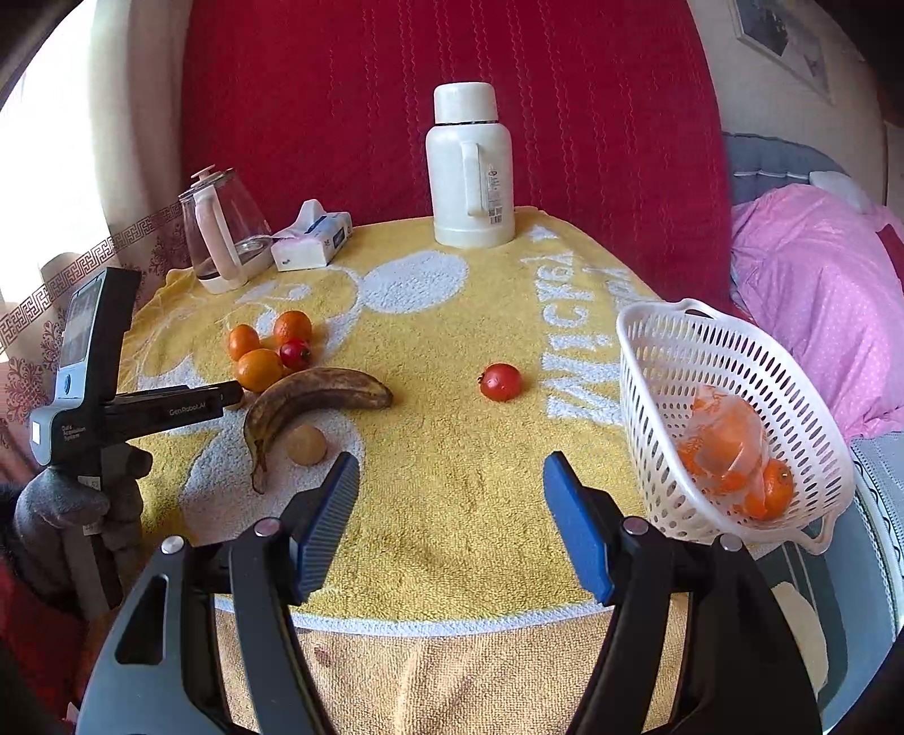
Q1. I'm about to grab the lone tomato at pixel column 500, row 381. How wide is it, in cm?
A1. 3.1 cm

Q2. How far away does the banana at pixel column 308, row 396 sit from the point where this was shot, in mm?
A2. 243 mm

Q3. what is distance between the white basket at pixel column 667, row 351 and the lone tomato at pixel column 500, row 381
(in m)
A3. 0.122 m

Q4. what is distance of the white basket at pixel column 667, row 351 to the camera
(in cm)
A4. 20.6 cm

